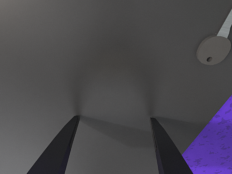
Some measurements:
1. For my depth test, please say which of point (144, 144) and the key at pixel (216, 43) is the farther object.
Point (144, 144)
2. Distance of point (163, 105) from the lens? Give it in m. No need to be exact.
0.15 m
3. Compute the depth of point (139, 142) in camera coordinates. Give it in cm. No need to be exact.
18 cm
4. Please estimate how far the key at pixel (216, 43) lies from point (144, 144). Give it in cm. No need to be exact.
12 cm
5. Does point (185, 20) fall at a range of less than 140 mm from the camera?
Yes
